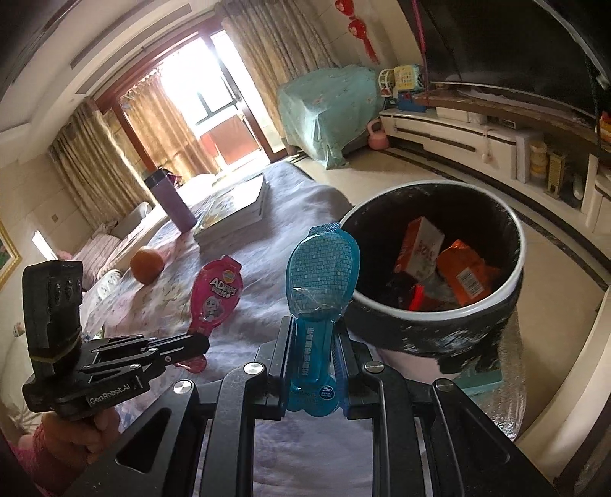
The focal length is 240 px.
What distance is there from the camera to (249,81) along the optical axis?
177.4cm

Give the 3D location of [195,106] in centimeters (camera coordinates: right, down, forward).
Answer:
(-154.6, -210.2, 241.9)

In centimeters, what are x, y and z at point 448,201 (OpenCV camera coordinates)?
(17.5, -7.7, 25.4)

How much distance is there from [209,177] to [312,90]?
3.870 feet

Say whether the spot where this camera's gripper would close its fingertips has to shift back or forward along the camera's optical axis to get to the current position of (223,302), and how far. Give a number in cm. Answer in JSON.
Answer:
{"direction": "forward", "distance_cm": 3.7}

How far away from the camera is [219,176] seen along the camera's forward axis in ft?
9.58

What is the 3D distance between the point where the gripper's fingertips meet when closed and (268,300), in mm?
125

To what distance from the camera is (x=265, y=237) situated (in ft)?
1.16

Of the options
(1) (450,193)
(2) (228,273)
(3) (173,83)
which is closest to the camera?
(2) (228,273)

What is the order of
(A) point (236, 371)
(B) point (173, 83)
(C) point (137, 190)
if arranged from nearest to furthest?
(A) point (236, 371) → (C) point (137, 190) → (B) point (173, 83)

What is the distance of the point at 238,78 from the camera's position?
175.0 centimetres

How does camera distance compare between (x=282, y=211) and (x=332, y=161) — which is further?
(x=332, y=161)

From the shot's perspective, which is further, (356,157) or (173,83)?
(173,83)

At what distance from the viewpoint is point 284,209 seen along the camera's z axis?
39.6 centimetres

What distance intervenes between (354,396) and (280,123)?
2434 mm

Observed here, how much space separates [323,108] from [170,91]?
7.706ft

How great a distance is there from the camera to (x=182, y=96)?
88.03 inches

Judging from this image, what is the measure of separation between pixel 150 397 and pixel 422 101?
1559 mm

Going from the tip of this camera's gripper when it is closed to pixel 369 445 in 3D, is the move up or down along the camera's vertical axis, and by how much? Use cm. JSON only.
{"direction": "down", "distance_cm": 8.7}

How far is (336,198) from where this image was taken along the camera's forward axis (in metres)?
0.38

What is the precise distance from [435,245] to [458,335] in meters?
0.17

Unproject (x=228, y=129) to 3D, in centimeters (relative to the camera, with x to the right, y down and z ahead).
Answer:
(-110.5, -181.3, 274.6)

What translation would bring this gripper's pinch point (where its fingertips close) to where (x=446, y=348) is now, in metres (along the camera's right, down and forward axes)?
(0.094, 0.024, 0.009)

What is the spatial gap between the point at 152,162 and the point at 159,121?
3.252ft

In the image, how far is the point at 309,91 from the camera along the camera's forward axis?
156.6cm

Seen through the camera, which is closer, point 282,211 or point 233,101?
point 282,211

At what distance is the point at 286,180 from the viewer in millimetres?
501
